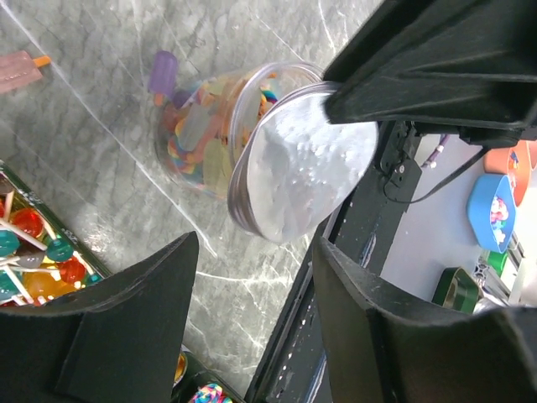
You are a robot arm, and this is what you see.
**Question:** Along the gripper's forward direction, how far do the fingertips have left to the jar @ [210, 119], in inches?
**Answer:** about 2.6 in

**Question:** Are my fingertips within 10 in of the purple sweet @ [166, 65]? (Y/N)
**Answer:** Y

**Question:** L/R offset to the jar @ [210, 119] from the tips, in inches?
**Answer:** left 1.0 in

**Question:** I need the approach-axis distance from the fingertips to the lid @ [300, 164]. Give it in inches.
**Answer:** about 1.4 in

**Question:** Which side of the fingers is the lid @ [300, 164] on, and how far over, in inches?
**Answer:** right 0.8 in

